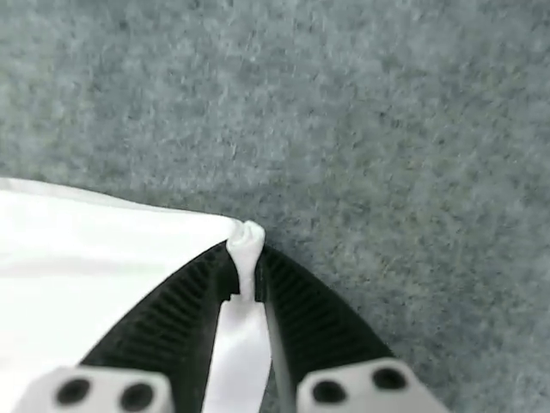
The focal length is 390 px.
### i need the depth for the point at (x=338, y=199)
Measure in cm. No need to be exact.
14 cm

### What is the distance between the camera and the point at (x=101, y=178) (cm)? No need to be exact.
13 cm

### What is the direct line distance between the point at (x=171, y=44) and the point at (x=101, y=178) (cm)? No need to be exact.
5 cm

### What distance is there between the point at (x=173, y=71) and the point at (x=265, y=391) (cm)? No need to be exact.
12 cm

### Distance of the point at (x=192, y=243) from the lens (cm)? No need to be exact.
13 cm

